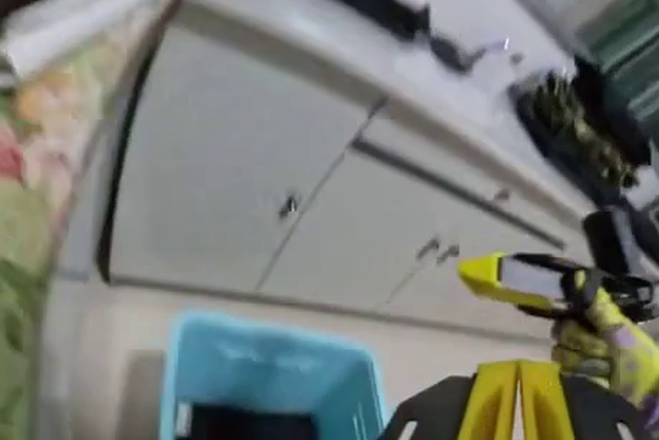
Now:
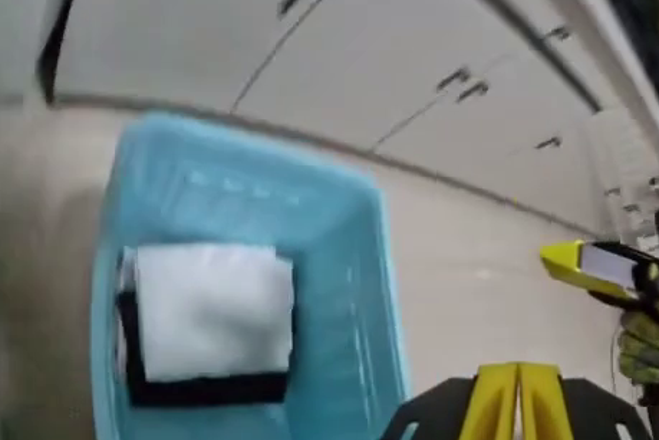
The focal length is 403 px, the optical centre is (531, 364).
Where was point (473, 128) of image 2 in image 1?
[458, 282]
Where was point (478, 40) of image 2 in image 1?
[440, 216]
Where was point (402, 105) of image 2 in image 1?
[394, 274]
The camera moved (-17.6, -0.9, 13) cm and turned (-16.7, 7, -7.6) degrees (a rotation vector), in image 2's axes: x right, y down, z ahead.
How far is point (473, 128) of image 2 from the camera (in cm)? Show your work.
In image 1: (458, 282)
Lens distortion: too large to triangulate
Depth ≈ 107.8 cm
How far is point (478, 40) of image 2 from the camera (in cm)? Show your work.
In image 1: (440, 216)
Lens distortion: too large to triangulate
Depth ≈ 71.5 cm
